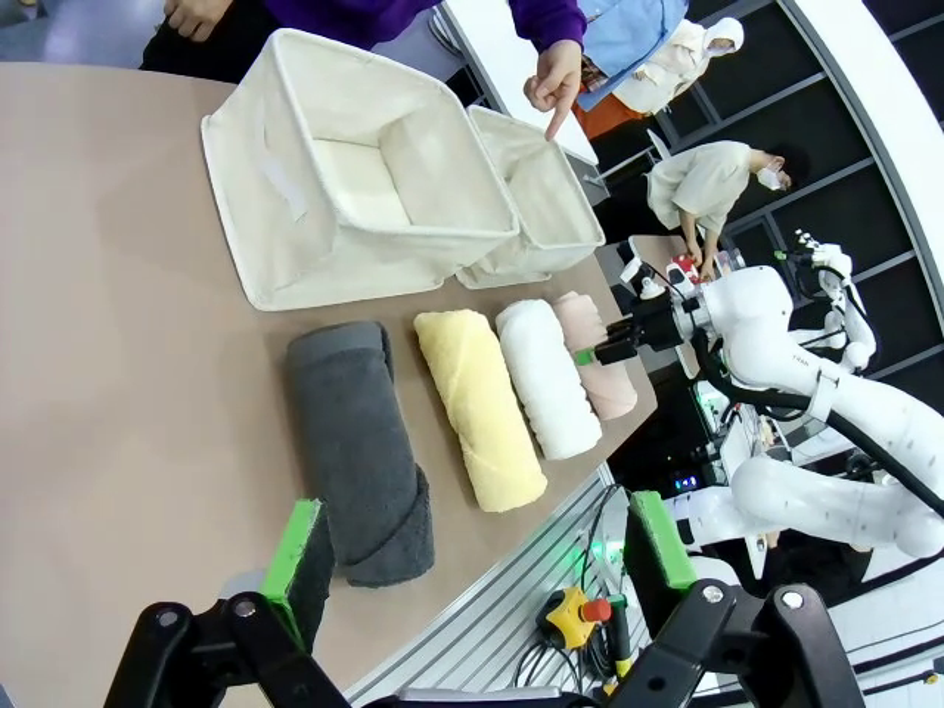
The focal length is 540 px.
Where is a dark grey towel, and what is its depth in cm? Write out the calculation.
Pixel: (369, 480)
Opposite edges: (326, 329), (394, 583)
Apparent size = √((394 − 326)² + (583 − 329)²) = 263 px
Actual size ≈ 19.9 cm
Depth = focal length × actual size / apparent size = 540 × 19.9 / 263 = 40.9 cm
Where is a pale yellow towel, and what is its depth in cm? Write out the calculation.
Pixel: (460, 347)
Opposite edges: (448, 313), (519, 505)
Apparent size = √((519 − 448)² + (505 − 313)²) = 205 px
Actual size ≈ 21.0 cm
Depth = focal length × actual size / apparent size = 540 × 21.0 / 205 = 55.3 cm
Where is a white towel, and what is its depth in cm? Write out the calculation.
Pixel: (542, 369)
Opposite edges: (516, 304), (576, 453)
Apparent size = √((576 − 516)² + (453 − 304)²) = 161 px
Actual size ≈ 20.5 cm
Depth = focal length × actual size / apparent size = 540 × 20.5 / 161 = 68.8 cm
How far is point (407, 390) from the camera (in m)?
0.548
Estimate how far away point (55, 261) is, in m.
0.300
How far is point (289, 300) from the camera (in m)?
0.450
